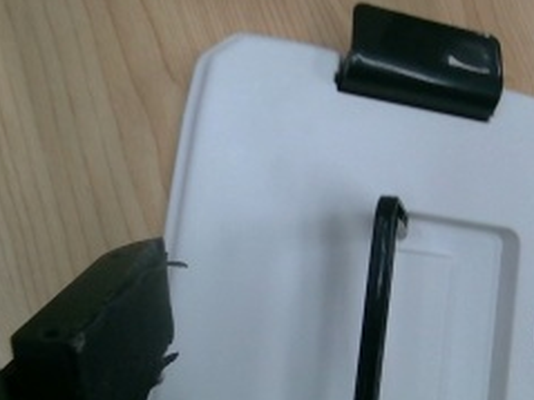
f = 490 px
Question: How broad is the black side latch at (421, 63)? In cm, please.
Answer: 3.5 cm

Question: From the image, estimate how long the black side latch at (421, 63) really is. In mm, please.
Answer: 64 mm

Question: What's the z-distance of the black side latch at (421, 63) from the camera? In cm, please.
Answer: 19.1 cm

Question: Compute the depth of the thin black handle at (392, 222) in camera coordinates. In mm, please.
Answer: 160 mm

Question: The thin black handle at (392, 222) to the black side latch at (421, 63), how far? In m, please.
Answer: 0.073 m

